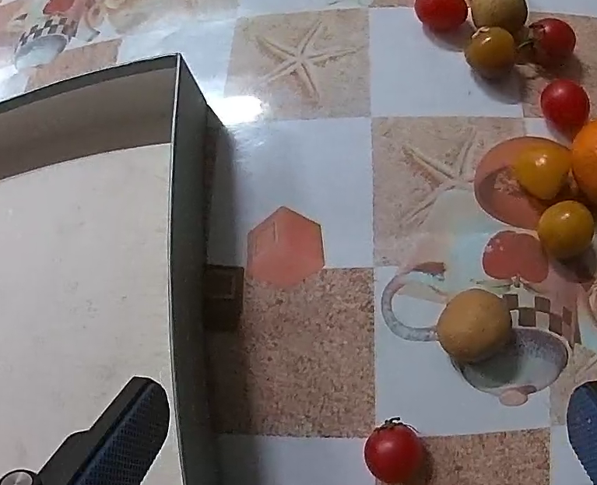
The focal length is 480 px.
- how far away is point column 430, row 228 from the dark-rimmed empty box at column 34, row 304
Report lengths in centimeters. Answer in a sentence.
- A string stretched from the dark-rimmed empty box at column 34, row 304 to point column 430, row 228 would measure 18 centimeters.
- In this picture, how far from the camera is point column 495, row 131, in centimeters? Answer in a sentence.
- Seen from the camera, point column 495, row 131 lies at a depth of 18 centimeters.
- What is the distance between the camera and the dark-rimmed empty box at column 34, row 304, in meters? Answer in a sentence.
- In this image, the depth of the dark-rimmed empty box at column 34, row 304 is roughly 0.20 meters.
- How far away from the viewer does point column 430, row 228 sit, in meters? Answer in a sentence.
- The estimated depth of point column 430, row 228 from the camera is 0.18 meters.
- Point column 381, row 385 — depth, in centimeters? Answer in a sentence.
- The depth of point column 381, row 385 is 17 centimeters.
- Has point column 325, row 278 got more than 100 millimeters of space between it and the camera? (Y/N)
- Y
